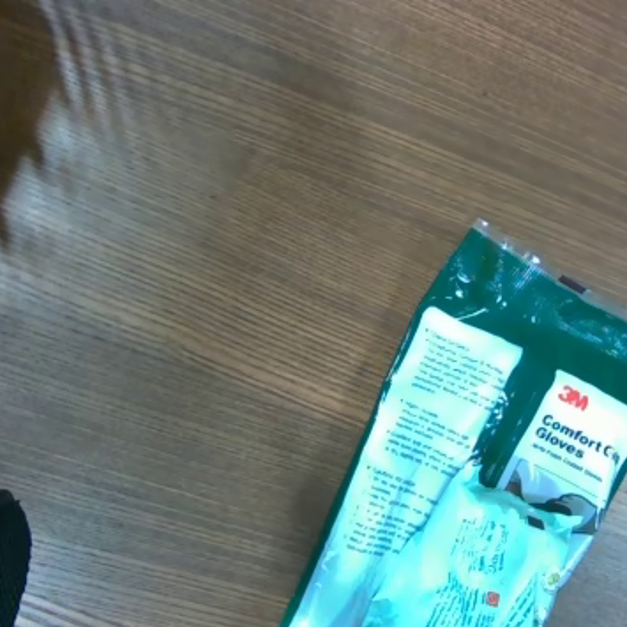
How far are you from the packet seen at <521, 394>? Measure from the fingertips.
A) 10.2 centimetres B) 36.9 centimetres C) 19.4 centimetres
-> C
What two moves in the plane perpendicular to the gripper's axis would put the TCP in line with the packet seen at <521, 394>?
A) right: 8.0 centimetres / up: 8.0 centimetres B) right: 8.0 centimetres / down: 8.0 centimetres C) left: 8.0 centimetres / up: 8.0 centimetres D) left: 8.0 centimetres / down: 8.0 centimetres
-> B
